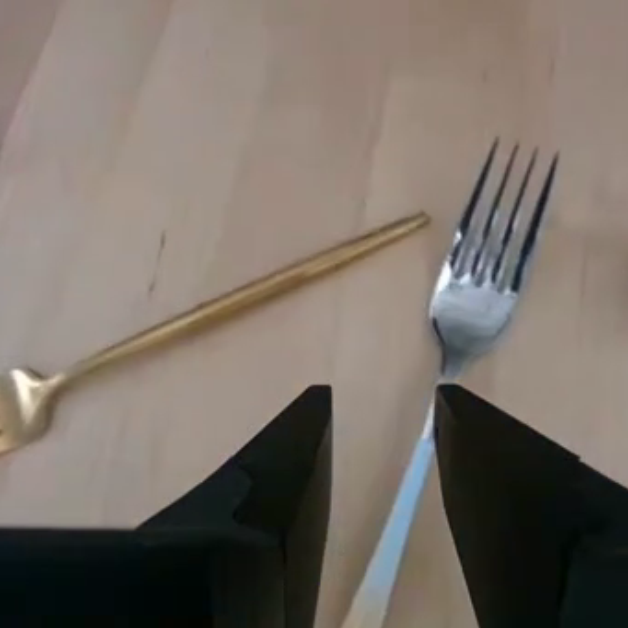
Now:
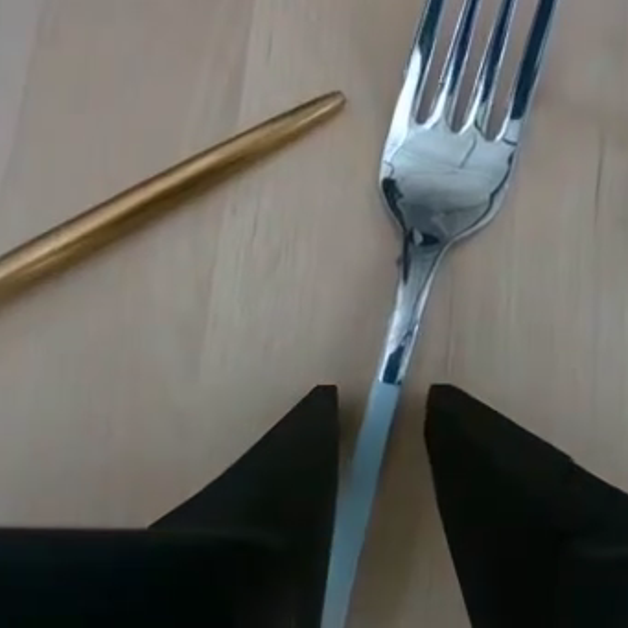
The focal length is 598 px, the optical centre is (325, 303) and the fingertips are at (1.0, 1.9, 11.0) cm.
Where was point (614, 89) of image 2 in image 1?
[594, 222]
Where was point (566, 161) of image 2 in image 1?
[563, 265]
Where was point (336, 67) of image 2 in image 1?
[424, 197]
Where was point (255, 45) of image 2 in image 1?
[375, 180]
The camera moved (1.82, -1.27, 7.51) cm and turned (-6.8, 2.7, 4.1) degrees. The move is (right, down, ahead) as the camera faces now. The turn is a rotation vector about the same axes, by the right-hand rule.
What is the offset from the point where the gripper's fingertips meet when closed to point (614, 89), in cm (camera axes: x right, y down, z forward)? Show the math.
Same point in image 1: (594, 222)
Lens distortion: small
Corrected for the turn = (594, 222) rotated by (6.8, -2.7, -4.1) degrees = (558, 132)
Parallax in x = 558 - 614 = -56 px
Pixels from centre = 558 - 325 = 233 px
Depth = (focal length * move right - pixels from centre * move ahead) / parallax = (598 * 1.82 - 233 * 7.51) / (-56) = (1088.36 - 1749.83) / (-56) = -661.47 / (-56) = 11.8 cm
Right of the camera = (x - centre x) * depth / focal length = (614 - 325) * 11.8 / 598 = 5.7 cm
Down from the camera = (y - centre y) * depth / focal length = (89 - 303) * 11.8 / 598 = -4.2 cm
From the fingertips = (right, down, depth) - fingertips = (5.7, -4.2, 11.8) - (1.0, 1.9, 11.0) = (4.7, -6.1, 0.8) cm
Between the fingers? no
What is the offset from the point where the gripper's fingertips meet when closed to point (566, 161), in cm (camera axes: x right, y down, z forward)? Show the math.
Same point in image 1: (563, 265)
Lens distortion: small
Corrected for the turn = (563, 265) rotated by (6.8, -2.7, -4.1) degrees = (529, 178)
Parallax in x = 529 - 566 = -37 px
Pixels from centre = 529 - 325 = 204 px
Depth = (focal length * move right - pixels from centre * move ahead) / parallax = (598 * 1.82 - 204 * 7.51) / (-37) = (1088.36 - 1532.04) / (-37) = -443.68 / (-37) = 12.0 cm
Right of the camera = (x - centre x) * depth / focal length = (566 - 325) * 12.0 / 598 = 4.8 cm
Down from the camera = (y - centre y) * depth / focal length = (161 - 303) * 12.0 / 598 = -2.8 cm
From the fingertips = (right, down, depth) - fingertips = (4.8, -2.8, 12.0) - (1.0, 1.9, 11.0) = (3.8, -4.7, 1.0) cm
Between the fingers? no
